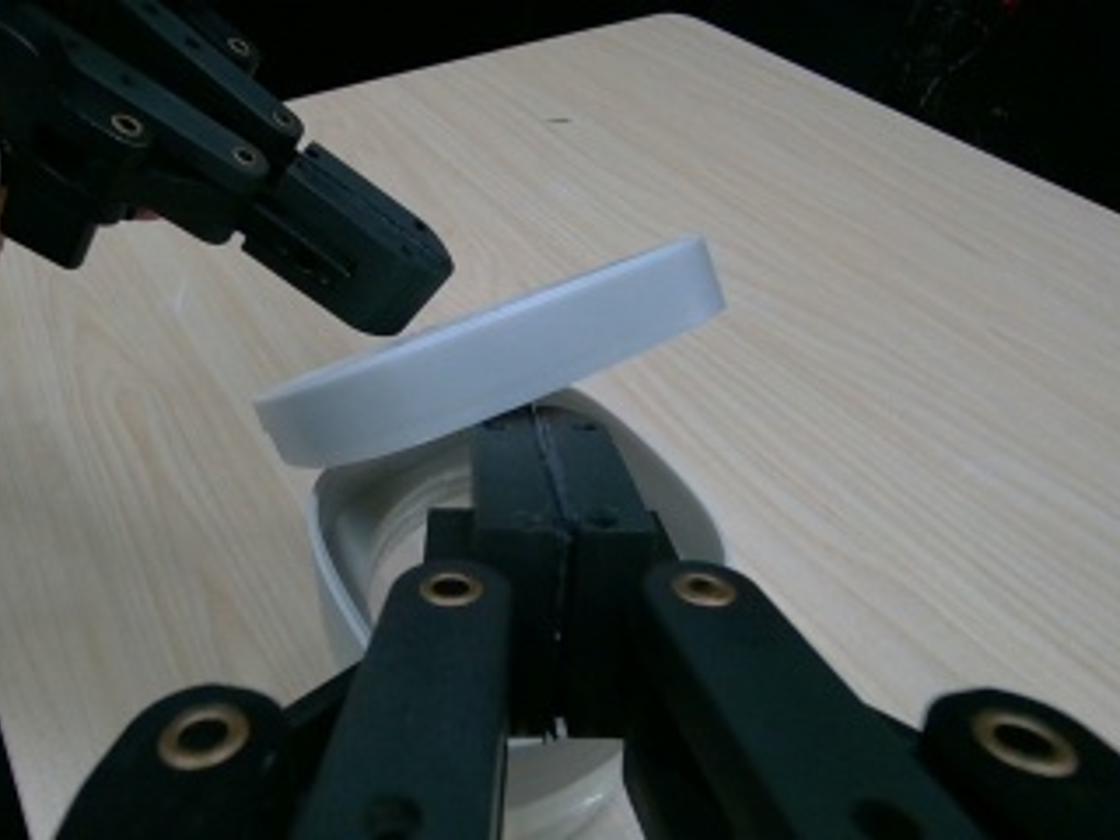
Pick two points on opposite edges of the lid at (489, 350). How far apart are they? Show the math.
Physical span ≈ 1.3 cm
Opposite edges: (476, 313), (511, 408)
Span in the image = sqrt((511 - 476)^2 + (408 - 313)^2) = 101 px
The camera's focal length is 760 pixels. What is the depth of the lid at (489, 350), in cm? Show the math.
Distance = focal length * physical span / span in the image = 760 * 1.3 / 101 = 9.8 cm
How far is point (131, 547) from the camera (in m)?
0.26
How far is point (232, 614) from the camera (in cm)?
24.6
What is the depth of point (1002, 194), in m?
0.45
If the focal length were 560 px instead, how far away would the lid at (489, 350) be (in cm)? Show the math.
Distance = focal length * physical span / span in the image = 560 * 1.3 / 101 = 7.2 cm
